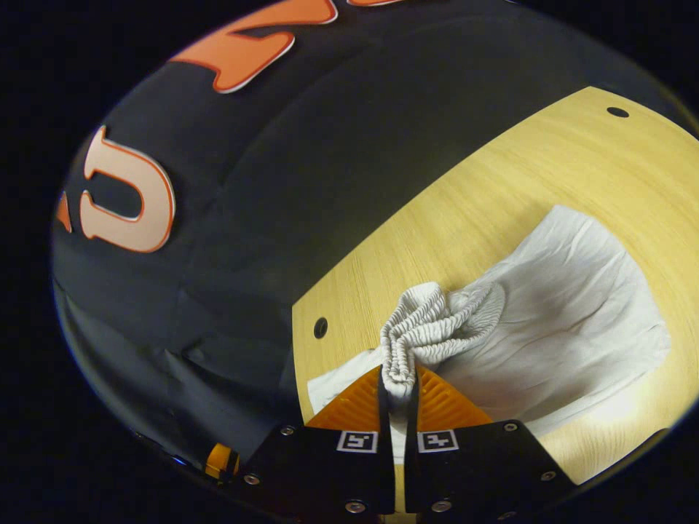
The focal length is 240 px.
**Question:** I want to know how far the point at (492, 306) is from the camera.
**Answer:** About 14.9 cm

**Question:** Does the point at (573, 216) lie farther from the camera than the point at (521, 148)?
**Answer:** No

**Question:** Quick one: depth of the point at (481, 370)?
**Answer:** About 13.2 cm

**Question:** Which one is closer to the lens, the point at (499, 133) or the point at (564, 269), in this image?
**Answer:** The point at (564, 269)

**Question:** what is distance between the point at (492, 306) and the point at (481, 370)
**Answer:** About 5.8 cm

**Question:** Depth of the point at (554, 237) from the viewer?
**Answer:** About 13.4 cm

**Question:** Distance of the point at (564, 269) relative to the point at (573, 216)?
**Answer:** About 5.7 cm

